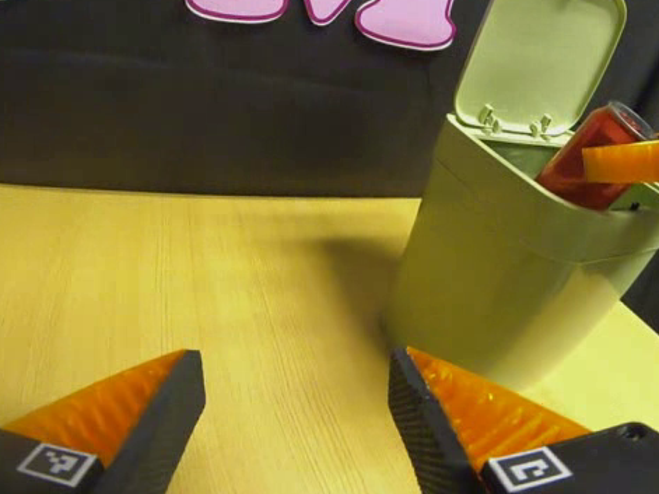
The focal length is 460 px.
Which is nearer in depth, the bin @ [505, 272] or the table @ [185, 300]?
That's the bin.
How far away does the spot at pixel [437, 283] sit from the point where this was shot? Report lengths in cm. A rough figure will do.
Approximately 41 cm.
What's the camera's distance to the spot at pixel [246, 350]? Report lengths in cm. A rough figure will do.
It's roughly 44 cm from the lens.
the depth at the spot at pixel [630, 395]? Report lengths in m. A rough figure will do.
Roughly 0.46 m from the viewpoint.
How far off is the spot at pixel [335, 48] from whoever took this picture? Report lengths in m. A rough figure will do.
Estimated at 0.47 m.
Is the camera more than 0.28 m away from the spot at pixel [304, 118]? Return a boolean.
True
